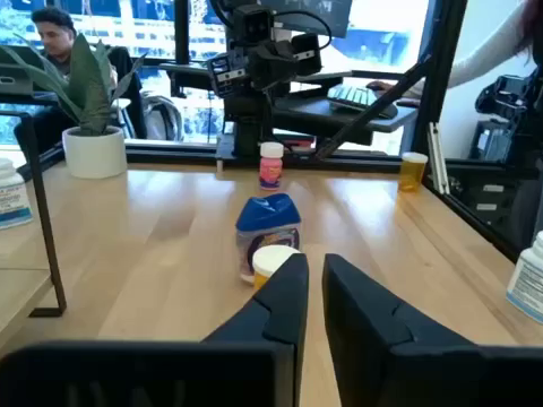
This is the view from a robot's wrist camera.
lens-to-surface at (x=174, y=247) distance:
0.45 meters
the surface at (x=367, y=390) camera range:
0.07 meters
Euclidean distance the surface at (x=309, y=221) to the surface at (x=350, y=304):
0.47 meters
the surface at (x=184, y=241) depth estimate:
0.46 meters
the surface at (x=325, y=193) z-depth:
0.65 meters
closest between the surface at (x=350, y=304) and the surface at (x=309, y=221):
the surface at (x=350, y=304)
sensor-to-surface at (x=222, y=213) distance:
0.55 meters
